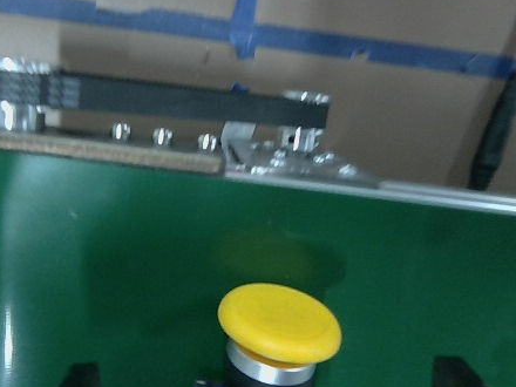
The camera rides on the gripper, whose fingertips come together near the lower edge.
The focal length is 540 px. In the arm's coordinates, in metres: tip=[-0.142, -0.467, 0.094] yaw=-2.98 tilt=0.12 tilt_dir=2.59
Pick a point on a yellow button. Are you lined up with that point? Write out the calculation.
Yellow button: at (279, 324)
Going straight down, the gripper lands at: (257, 359)
Offset right in the picture ≈ 0.008 m
Offset up in the picture ≈ 0.010 m
Picture right, in the arm's axes = (cos(yaw), sin(yaw)) = (cos(-2.98), sin(-2.98)) = (-0.987, -0.161)
Picture up, in the arm's axes = (-sin(yaw), cos(yaw)) = (0.161, -0.987)
Move = offset right × picture right + offset up × picture up = 0.008 × (-0.987, -0.161) + 0.010 × (0.161, -0.987) = (-0.006, -0.011) m
Target = tip + move = (-0.142, -0.467) + (-0.006, -0.011) = (-0.148, -0.478) m
Length of the move = √((-0.006)² + (-0.011)²) = 0.013 m
Lined up (within 0.02 m)? 0.013 < 0.02, so yes
